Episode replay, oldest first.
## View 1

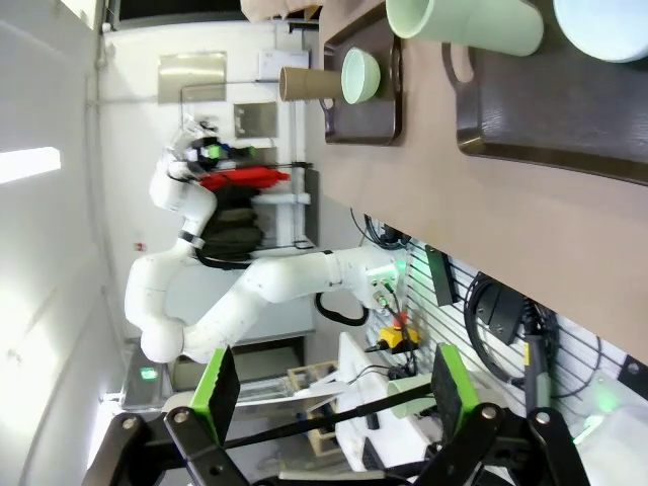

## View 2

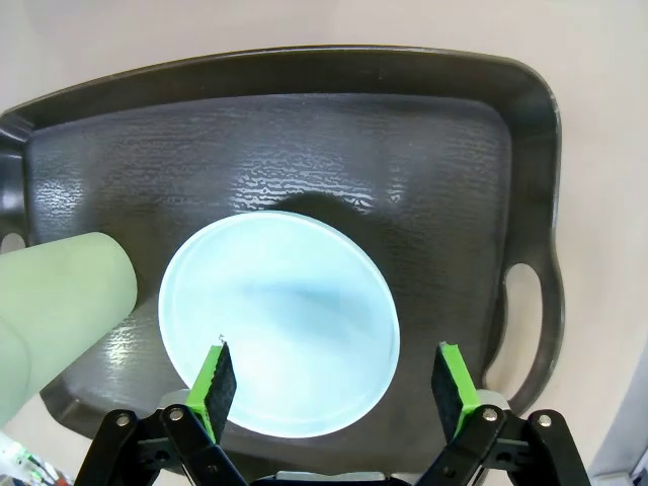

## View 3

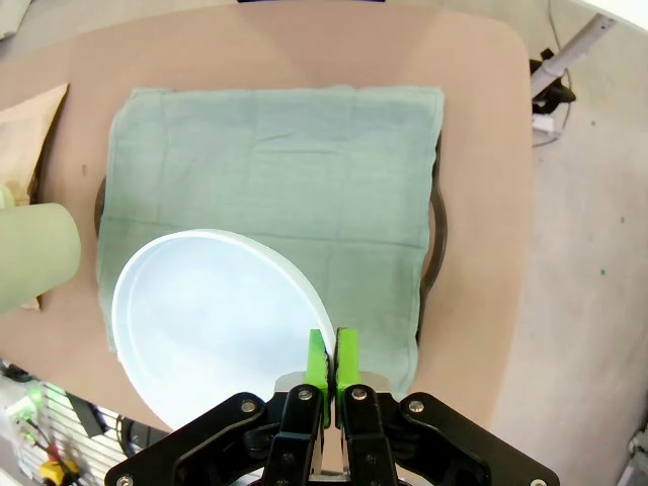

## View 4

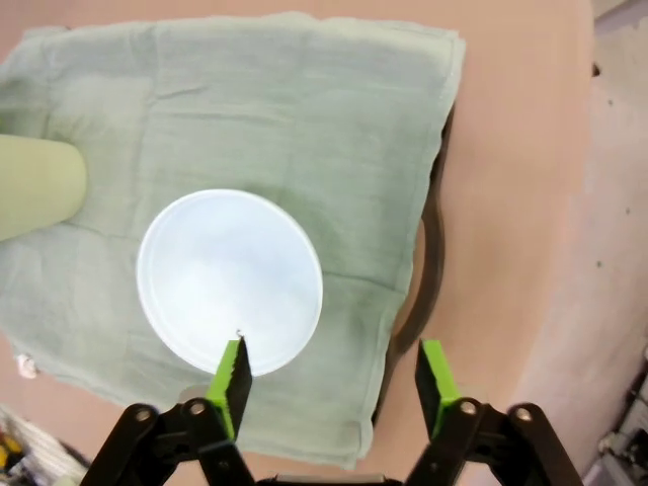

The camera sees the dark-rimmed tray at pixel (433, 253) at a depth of 0.2 meters.
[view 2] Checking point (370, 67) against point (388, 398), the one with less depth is point (370, 67).
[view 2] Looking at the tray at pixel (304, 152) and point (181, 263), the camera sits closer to point (181, 263).
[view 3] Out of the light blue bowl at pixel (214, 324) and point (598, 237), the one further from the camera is point (598, 237).
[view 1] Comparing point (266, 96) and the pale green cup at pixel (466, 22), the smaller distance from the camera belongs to the pale green cup at pixel (466, 22).
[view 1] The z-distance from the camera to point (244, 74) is 3.9 meters.
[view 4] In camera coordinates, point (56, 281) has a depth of 0.3 meters.
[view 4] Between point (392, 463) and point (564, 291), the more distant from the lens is point (564, 291).
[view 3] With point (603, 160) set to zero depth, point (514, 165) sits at -0.8 meters.
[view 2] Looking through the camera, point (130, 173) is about 0.2 meters away.
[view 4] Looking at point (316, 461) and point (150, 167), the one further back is point (316, 461).
